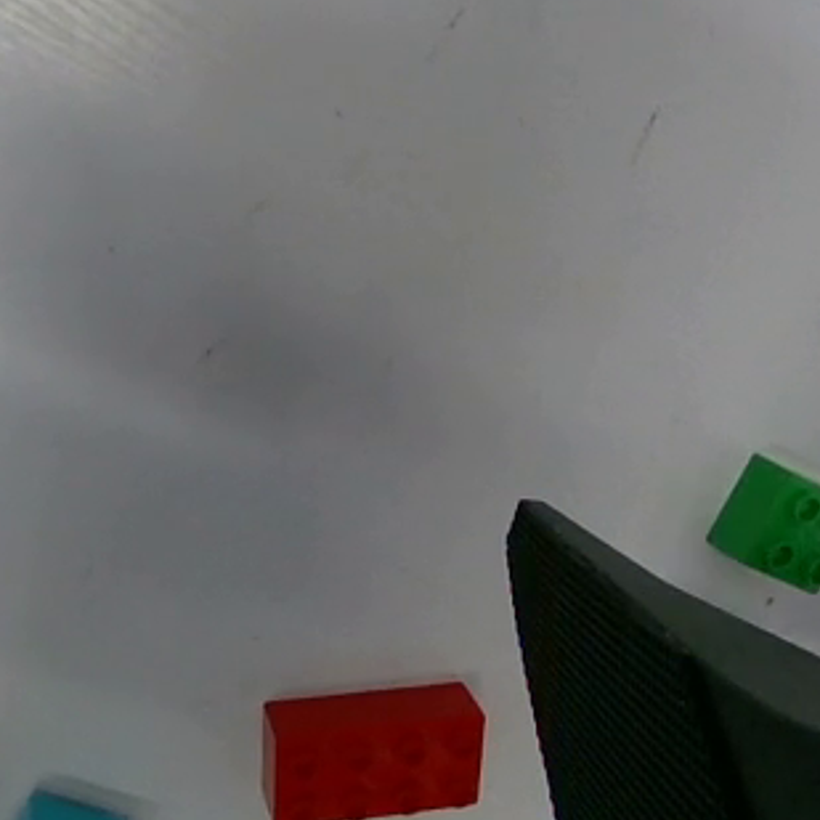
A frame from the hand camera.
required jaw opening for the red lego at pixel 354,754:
3.6 centimeters
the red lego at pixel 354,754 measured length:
6.6 centimeters
